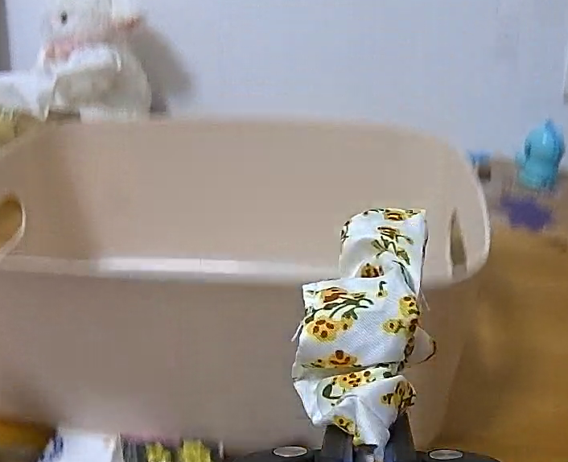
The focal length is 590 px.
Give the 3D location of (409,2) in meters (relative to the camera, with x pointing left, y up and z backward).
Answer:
(-0.136, 0.264, -0.644)

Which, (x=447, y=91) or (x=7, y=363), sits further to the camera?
(x=447, y=91)

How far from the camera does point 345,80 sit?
710 millimetres

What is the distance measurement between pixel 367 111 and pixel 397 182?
1.087 feet

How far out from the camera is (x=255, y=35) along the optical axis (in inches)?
28.25

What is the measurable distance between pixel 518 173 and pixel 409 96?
0.158 m

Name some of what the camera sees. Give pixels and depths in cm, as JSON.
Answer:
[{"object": "floral scrunchie", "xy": [364, 335], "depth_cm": 13.0}]

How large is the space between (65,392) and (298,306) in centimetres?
13.4

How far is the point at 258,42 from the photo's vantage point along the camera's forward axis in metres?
0.722

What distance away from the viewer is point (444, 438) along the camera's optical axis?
299mm

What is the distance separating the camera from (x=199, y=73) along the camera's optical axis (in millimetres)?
764

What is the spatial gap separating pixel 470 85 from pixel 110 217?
0.436 m

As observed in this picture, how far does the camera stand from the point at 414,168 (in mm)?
396

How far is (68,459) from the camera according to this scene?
0.274m

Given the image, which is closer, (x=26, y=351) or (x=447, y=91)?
(x=26, y=351)

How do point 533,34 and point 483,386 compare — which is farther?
point 533,34

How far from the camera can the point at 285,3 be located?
2.263 feet

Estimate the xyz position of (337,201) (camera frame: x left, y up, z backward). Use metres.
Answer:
(-0.038, 0.021, -0.426)
